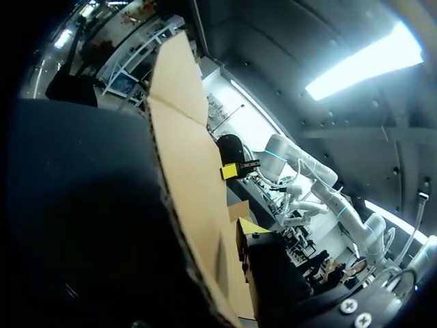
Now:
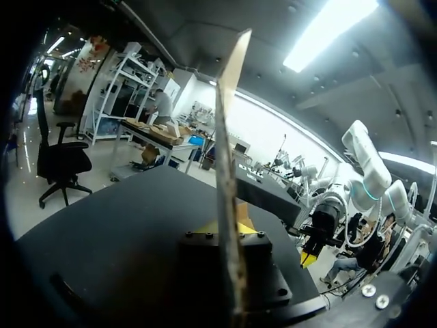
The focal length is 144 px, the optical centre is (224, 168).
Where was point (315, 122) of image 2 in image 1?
[314, 154]
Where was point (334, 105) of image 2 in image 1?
[338, 144]
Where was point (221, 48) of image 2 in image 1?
[254, 54]
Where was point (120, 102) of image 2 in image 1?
[143, 66]
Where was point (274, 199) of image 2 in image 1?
[253, 203]
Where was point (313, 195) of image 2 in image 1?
[289, 217]
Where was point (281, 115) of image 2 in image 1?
[285, 136]
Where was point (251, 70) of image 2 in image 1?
[273, 85]
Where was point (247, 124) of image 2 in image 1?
[250, 132]
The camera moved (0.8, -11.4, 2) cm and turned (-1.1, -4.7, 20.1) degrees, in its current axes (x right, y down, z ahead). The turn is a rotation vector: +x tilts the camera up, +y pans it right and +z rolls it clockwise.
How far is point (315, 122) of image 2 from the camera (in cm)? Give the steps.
Same point in image 1: (314, 154)
Lens distortion: too large to triangulate
Depth by eye ≈ 411.1 cm
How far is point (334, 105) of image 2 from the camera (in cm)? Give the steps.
Same point in image 1: (338, 144)
Lens distortion: too large to triangulate
Depth by eye ≈ 275.5 cm
